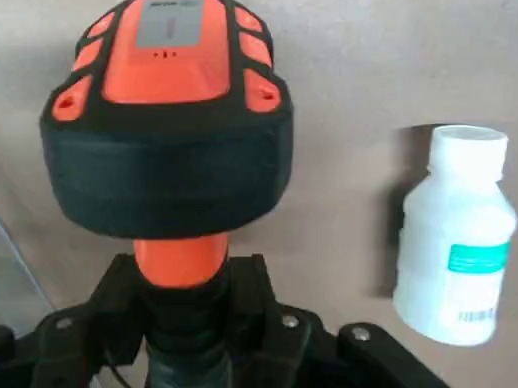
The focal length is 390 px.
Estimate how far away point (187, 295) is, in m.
0.11
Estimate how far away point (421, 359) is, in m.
0.24
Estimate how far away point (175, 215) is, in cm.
7.9
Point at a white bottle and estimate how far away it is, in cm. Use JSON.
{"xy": [456, 239], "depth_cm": 16.9}
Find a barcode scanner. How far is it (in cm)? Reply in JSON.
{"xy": [182, 108], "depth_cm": 8.0}
